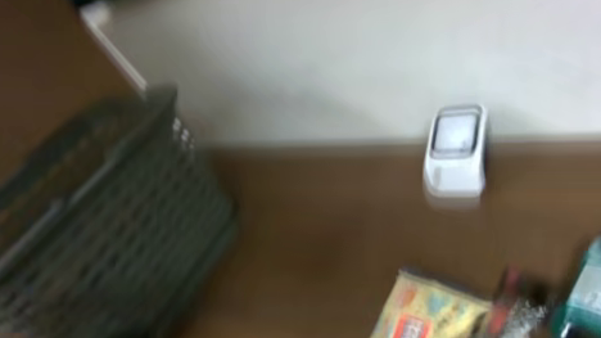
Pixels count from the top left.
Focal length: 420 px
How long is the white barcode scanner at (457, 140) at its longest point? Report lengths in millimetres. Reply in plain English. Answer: Physically, the white barcode scanner at (457, 140) is about 150 millimetres in length.
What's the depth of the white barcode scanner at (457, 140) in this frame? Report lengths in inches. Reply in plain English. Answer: Seen from the camera, the white barcode scanner at (457, 140) lies at a depth of 25.3 inches.
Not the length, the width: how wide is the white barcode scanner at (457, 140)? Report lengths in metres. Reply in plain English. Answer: The white barcode scanner at (457, 140) is approximately 0.089 metres in width.
